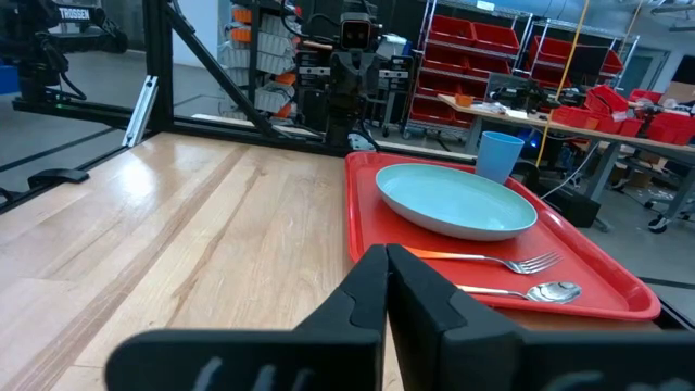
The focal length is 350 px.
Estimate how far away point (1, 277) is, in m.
0.289
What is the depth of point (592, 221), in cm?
274.5
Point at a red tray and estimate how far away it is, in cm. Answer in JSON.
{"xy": [616, 298], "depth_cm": 40.5}
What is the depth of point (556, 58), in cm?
383.9
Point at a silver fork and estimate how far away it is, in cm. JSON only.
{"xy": [534, 265], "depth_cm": 43.8}
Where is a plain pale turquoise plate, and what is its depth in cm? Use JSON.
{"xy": [452, 201], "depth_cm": 58.5}
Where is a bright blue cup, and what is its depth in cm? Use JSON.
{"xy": [501, 146], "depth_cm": 63.8}
